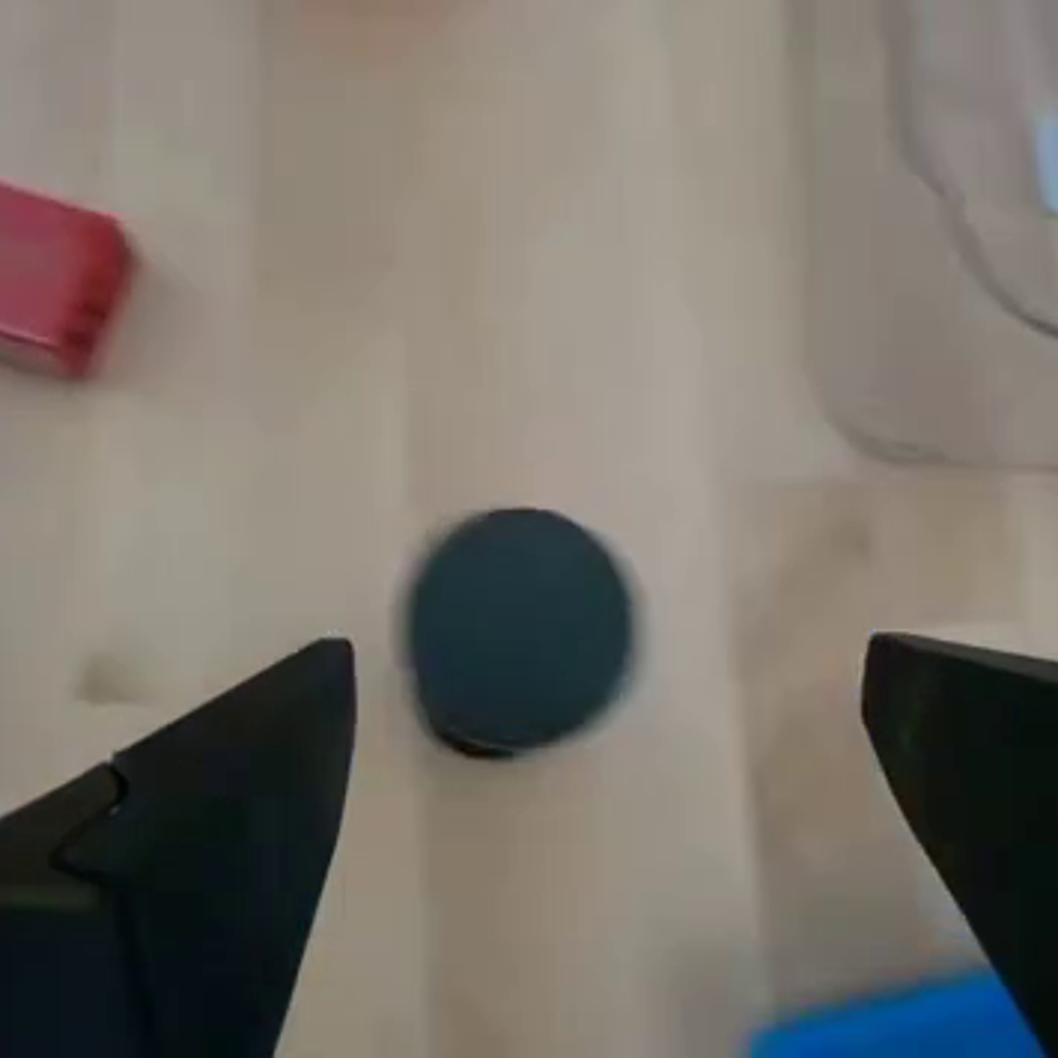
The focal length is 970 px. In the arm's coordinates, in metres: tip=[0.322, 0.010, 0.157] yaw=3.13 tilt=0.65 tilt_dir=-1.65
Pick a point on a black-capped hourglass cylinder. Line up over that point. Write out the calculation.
Black-capped hourglass cylinder: pixel (520, 630)
Where the gripper would land: (570, 733)
Error right in the image ≈ -0.009 m
Error up in the image ≈ 0.020 m
Image right, in the arm's axes = (cos(yaw), sin(yaw)) = (cos(3.13), sin(3.13)) = (-1.000, 0.012)
Image up, in the arm's axes = (-sin(yaw), cos(yaw)) = (-0.012, -1.000)
Move = error right × image right + error up × image up = -0.009 × (-1.000, 0.012) + 0.020 × (-0.012, -1.000) = (0.009, -0.020) m
Target = tip + move = (0.322, 0.010) + (0.009, -0.020) = (0.331, -0.010) m
Length of the move = √(0.009² + (-0.020)²) = 0.022 m
Lined up already (within 0.02 m)? 0.022 ≥ 0.02, so no
